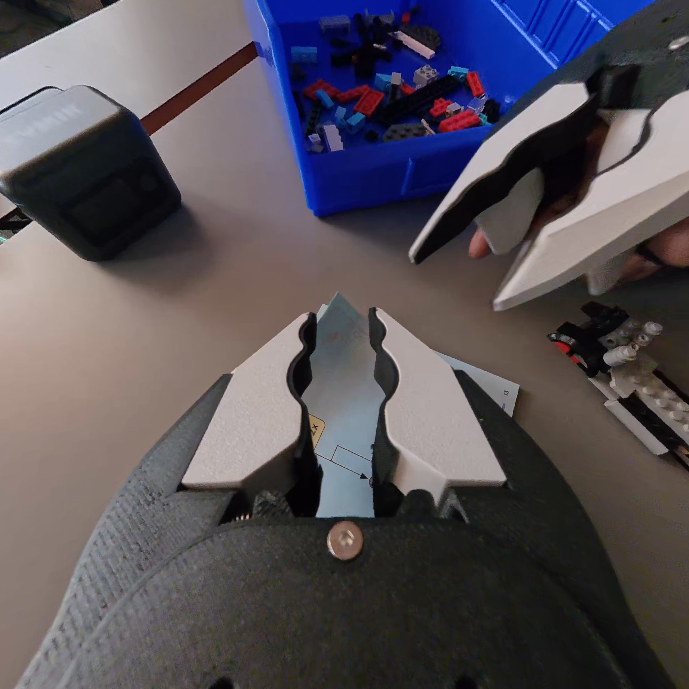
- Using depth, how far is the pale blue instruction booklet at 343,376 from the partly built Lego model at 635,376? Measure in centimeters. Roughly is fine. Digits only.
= 16
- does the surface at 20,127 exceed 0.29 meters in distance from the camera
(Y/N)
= N
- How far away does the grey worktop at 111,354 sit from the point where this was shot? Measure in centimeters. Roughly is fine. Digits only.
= 17
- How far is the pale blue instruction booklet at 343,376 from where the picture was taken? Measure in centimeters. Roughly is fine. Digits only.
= 17
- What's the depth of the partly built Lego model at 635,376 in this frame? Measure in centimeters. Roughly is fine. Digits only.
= 16
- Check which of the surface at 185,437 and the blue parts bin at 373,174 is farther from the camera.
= blue parts bin at 373,174
